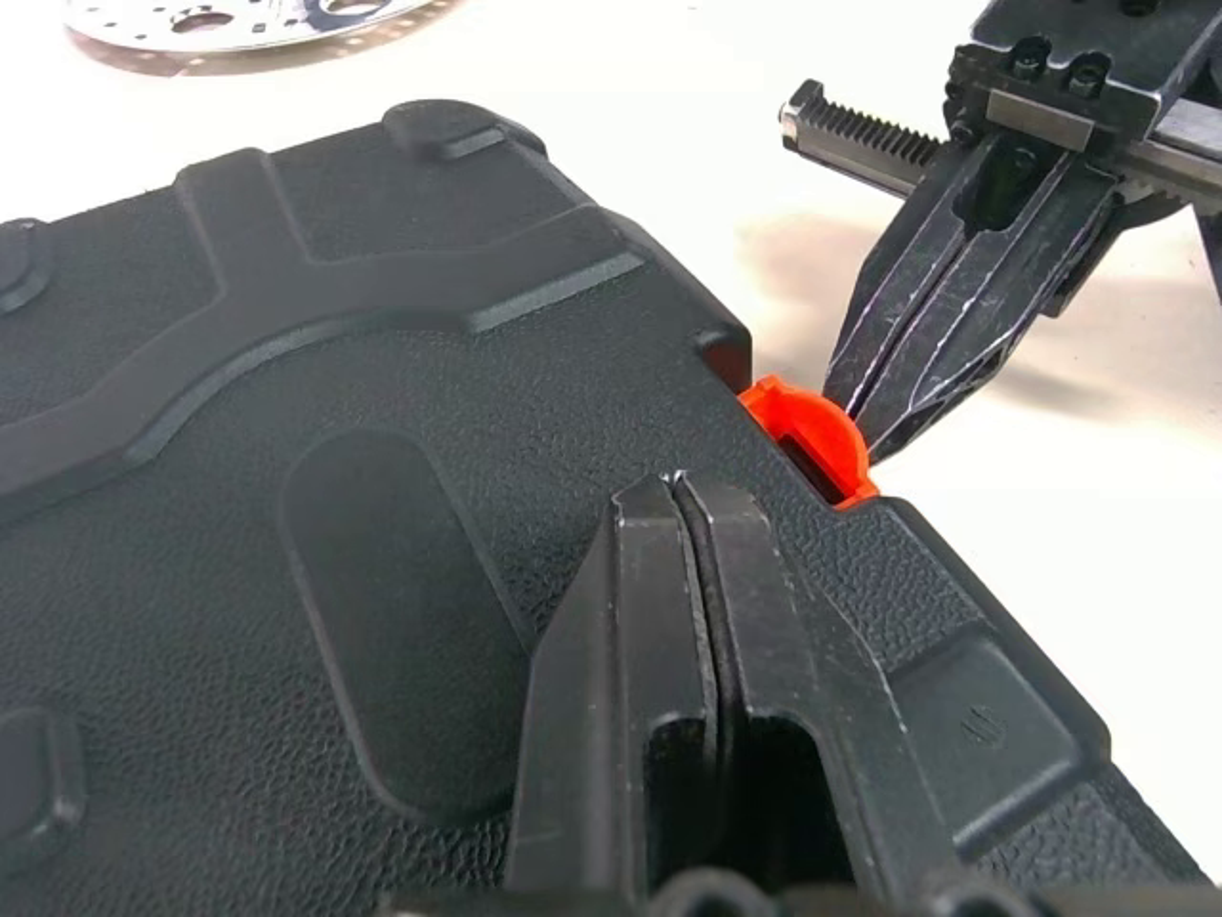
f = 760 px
Taking its longest dimension, the latch measures about 25 mm.
To fit around the latch, the fingers should spread 11 mm.
The range from the camera to the latch is 116 mm.
